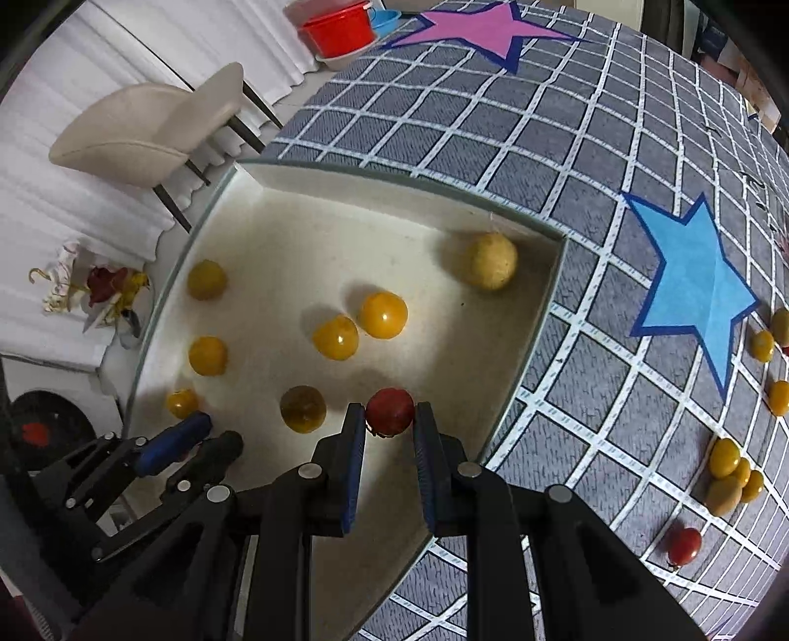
**Question:** Express, in the camera's frame, the shift needed to bring the red cherry tomato at column 390, row 408 to the location of the yellow tomato at column 384, row 312: left/right, up/down, forward/back.
**Answer:** Left by 0 cm; up by 4 cm; forward by 1 cm

**Question:** Is the yellow tomato at column 384, row 312 narrower than 4 cm or not? Write 1 for yes and 0 for no.
**Answer:** 1

